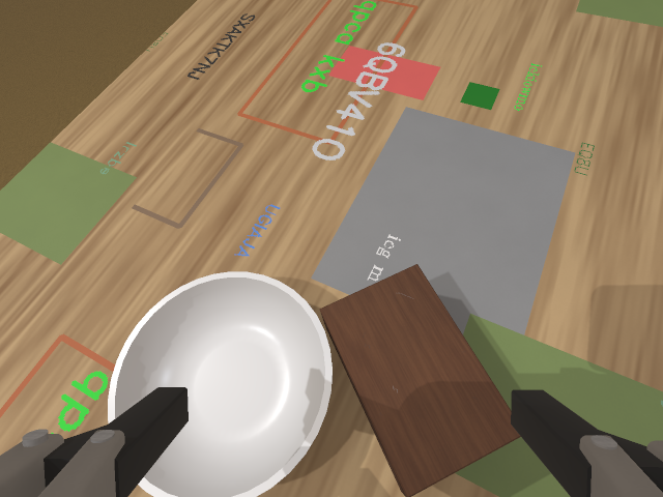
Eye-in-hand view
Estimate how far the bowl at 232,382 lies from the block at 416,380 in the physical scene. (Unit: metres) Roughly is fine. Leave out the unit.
0.09
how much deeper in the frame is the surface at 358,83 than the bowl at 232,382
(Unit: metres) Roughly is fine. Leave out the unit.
0.09
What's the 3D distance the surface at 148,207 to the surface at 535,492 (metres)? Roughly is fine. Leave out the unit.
0.25
